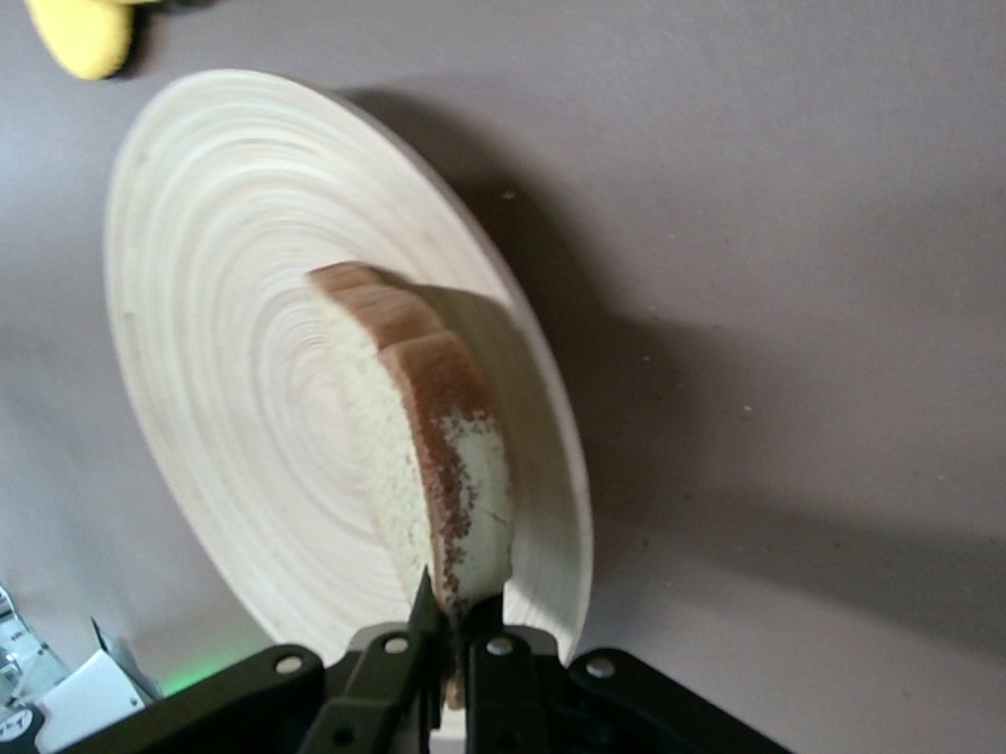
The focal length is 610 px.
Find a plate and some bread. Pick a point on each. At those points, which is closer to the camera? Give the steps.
Plate: pixel (253, 179), depth ≈ 24.0 cm
Bread: pixel (428, 439), depth ≈ 12.2 cm
Comparison: 12.2 < 24.0
Closer: bread
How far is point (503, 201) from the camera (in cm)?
20.8
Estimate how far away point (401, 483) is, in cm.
15.7
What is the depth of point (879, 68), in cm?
13.8
